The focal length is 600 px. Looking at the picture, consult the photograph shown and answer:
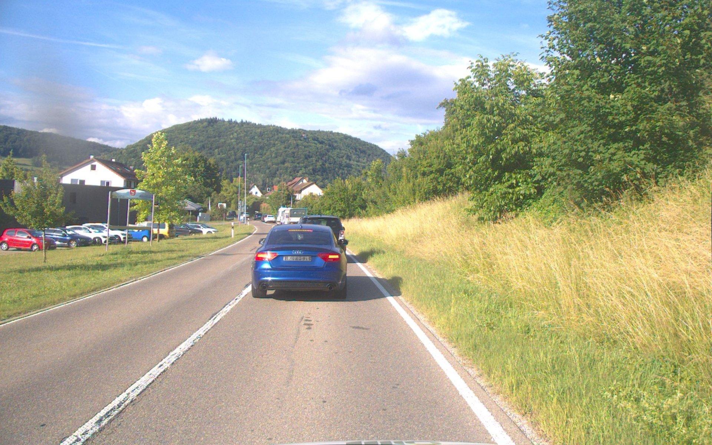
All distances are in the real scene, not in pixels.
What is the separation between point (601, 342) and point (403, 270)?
29.6 ft

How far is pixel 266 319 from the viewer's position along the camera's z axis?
9.13m

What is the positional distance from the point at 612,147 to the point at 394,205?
111ft

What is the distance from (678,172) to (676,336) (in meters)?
9.41

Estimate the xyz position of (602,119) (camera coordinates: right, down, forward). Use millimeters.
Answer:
(6145, -2408, 15289)

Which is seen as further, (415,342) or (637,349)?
(415,342)

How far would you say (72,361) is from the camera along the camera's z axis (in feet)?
20.4

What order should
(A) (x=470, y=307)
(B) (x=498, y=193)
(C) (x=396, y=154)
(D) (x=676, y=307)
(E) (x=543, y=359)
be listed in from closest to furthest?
(E) (x=543, y=359) < (D) (x=676, y=307) < (A) (x=470, y=307) < (B) (x=498, y=193) < (C) (x=396, y=154)

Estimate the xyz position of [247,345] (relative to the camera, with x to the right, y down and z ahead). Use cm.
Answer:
(-137, 144, 714)

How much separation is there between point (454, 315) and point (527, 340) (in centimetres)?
184

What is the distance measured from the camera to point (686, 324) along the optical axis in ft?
22.3

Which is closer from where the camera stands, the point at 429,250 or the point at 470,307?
the point at 470,307

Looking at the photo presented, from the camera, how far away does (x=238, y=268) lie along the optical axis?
18.1 metres

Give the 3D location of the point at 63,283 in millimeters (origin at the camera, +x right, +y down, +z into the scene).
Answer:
(-7032, 1458, 14138)

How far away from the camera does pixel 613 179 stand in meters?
14.4

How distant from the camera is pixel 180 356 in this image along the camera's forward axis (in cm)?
649

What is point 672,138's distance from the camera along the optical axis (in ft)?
48.9

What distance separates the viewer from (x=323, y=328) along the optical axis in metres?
8.43

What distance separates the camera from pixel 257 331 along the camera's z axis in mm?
8092

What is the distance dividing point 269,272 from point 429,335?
12.2ft

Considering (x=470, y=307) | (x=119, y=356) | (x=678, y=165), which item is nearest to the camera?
(x=119, y=356)

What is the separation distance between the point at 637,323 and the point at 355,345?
10.7 ft

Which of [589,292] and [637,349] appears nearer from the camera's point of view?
[637,349]
